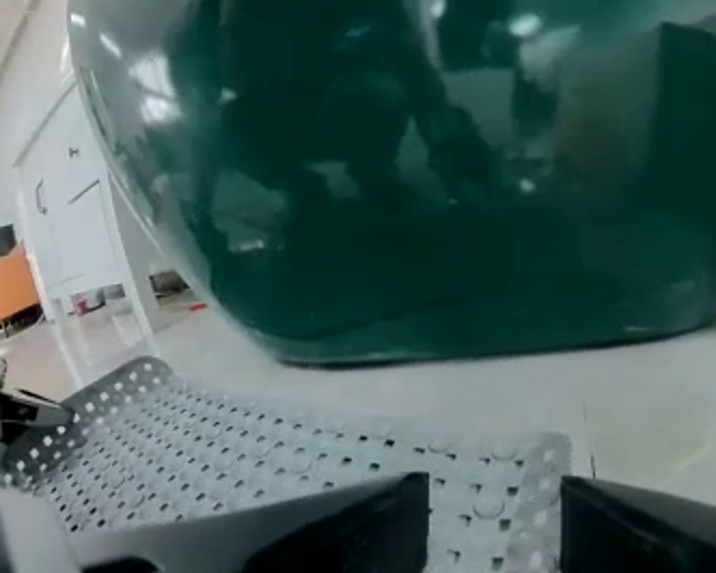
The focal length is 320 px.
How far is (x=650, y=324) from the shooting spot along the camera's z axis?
279 mm

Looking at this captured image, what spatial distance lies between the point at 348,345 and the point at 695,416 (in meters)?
0.389

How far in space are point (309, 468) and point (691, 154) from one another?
46.0cm

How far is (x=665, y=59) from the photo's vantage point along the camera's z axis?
0.168 meters

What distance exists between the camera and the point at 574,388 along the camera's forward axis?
26.7cm

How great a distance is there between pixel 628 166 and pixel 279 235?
0.351m

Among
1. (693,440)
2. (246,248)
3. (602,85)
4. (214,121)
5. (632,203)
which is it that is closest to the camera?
(693,440)

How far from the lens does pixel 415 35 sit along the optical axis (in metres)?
0.237

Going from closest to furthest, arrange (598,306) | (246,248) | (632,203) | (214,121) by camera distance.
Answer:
(632,203)
(598,306)
(214,121)
(246,248)

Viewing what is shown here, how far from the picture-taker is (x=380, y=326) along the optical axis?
382 millimetres

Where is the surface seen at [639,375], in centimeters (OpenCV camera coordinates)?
(28.9, 9.5, 24.8)

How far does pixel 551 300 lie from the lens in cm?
30.1

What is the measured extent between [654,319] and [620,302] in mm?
64

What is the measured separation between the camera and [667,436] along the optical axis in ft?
0.548

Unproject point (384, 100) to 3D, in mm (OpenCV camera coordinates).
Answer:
(14, -157, 264)

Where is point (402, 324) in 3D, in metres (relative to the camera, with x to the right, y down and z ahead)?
(0.049, 0.043, 0.371)

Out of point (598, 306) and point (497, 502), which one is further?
point (598, 306)

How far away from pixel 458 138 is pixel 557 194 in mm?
103

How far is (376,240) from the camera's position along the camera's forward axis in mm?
326

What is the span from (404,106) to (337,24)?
93 mm

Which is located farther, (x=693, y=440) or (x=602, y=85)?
(x=602, y=85)

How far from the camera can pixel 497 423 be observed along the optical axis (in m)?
0.261

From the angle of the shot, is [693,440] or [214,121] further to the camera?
[214,121]
